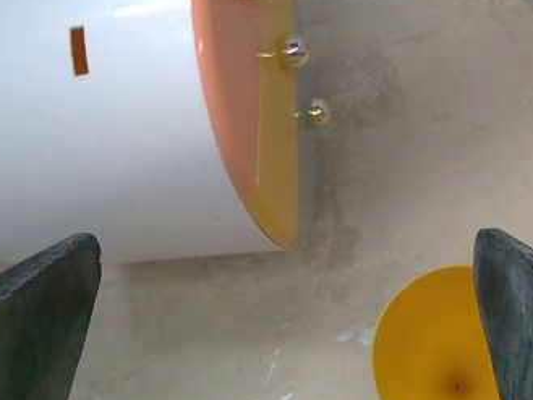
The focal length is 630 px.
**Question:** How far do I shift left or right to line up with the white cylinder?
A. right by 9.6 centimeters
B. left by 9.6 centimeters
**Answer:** B

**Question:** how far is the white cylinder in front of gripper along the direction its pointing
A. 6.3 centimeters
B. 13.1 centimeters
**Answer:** B

